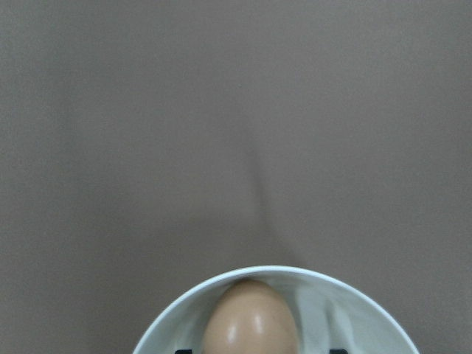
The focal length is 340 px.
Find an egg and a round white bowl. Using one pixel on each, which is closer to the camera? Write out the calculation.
Egg: at (251, 321), depth ≈ 14.5 cm
Round white bowl: at (336, 317), depth ≈ 16.5 cm
Compare the depths: 14.5 < 16.5
Closer: egg
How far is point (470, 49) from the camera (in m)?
0.189
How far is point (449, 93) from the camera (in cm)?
18.7
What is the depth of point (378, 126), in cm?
18.6
